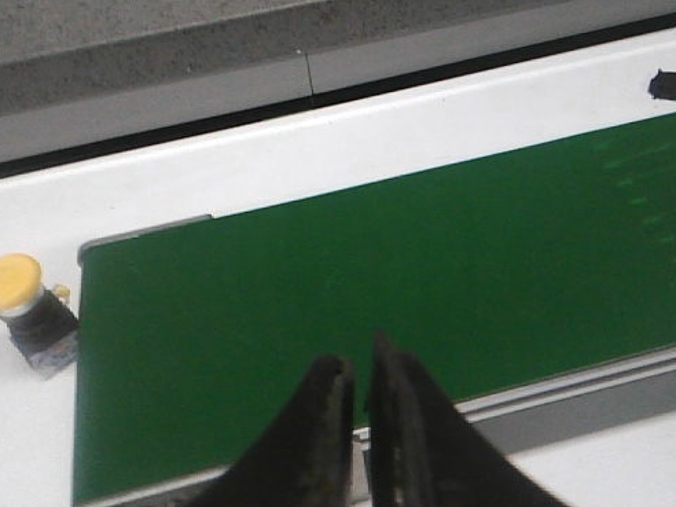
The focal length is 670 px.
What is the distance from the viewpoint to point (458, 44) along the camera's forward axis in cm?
55.1

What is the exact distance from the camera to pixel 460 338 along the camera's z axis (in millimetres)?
326

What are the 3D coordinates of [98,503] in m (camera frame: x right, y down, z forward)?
(-0.102, 0.107, 0.296)

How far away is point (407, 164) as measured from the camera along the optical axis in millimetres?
507

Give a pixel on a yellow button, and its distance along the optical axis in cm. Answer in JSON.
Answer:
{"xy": [15, 300], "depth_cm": 37.1}

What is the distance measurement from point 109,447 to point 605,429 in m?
0.250

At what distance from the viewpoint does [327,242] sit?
1.234 ft

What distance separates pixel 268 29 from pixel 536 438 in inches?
13.31

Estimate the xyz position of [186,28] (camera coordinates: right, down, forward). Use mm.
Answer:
(-108, -161, 485)

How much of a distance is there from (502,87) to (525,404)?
318mm

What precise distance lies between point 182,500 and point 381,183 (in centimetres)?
20.3

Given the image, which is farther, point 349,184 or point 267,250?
point 349,184

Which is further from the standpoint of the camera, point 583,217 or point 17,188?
point 17,188

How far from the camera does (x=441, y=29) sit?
1.750 ft

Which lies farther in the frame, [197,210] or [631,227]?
[197,210]

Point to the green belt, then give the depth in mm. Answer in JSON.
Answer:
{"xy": [440, 274], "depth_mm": 353}

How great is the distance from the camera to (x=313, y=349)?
33.3cm

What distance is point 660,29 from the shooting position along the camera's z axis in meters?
0.581

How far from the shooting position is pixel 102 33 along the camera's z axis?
1.605ft
